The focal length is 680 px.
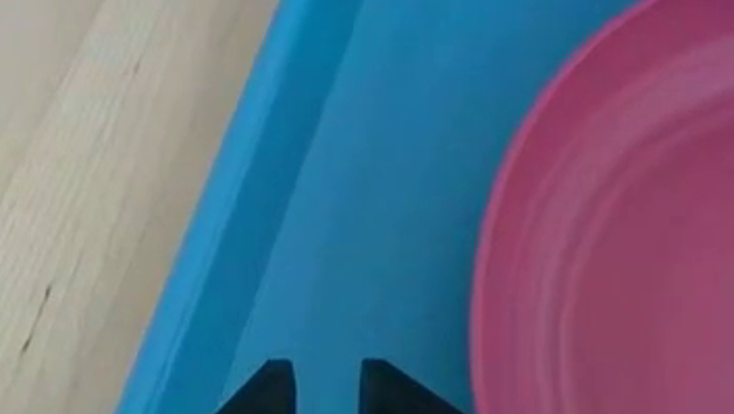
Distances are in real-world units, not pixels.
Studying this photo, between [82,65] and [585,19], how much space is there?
0.174m

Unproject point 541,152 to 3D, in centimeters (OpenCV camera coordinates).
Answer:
(4.6, -1.4, 19.6)

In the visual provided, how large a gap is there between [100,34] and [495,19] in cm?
13.7

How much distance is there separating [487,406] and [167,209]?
0.365ft

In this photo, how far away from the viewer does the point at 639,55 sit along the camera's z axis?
0.686 ft

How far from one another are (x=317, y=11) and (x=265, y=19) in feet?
0.070

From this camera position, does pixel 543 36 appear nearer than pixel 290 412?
No

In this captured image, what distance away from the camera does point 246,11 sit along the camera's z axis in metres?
0.240

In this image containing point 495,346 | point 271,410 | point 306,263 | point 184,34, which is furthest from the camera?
point 184,34

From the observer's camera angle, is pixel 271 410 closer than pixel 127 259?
Yes

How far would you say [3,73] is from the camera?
21.8cm

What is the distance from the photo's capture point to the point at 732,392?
202mm

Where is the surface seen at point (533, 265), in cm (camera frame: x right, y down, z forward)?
(4.5, 1.7, 19.7)

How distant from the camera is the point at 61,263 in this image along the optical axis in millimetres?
194

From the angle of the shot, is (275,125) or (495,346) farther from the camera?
(275,125)

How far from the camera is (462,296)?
0.206 metres

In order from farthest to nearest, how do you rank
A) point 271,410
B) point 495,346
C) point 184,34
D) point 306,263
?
point 184,34 → point 306,263 → point 495,346 → point 271,410

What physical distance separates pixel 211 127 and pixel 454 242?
0.086 meters

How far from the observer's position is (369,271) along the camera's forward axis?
0.674 ft

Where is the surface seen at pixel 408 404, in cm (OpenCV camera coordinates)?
(0.5, 2.6, 8.7)

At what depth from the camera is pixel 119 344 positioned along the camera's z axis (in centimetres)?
18.7

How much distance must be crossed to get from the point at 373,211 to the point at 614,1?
0.118 meters

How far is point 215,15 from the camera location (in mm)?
238
